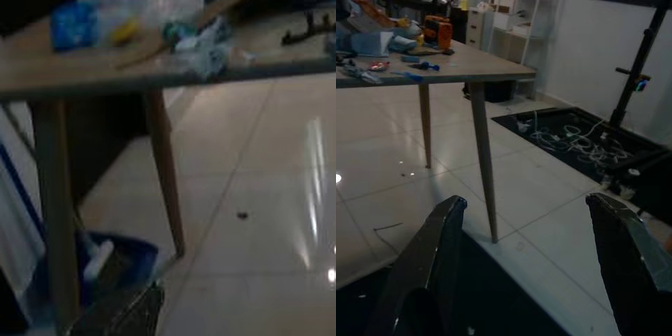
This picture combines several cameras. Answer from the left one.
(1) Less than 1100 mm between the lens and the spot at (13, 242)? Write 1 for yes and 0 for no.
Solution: 0
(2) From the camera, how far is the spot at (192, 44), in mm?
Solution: about 816 mm
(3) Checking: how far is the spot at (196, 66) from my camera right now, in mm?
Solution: about 745 mm
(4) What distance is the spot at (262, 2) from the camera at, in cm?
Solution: about 92.5 cm
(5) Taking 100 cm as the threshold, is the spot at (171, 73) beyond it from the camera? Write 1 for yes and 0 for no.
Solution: 0
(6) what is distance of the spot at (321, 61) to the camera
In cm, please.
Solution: about 68.0 cm
